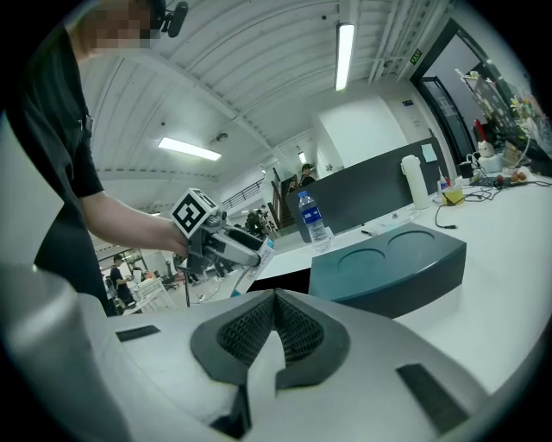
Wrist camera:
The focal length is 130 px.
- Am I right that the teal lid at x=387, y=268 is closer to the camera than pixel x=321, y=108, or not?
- yep
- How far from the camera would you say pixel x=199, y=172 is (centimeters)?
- around 310.7cm
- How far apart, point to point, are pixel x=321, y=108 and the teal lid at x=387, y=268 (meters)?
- around 3.005m
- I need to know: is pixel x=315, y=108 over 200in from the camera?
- nope
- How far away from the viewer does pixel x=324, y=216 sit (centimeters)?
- around 52.3cm
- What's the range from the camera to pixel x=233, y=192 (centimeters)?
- around 407.4cm
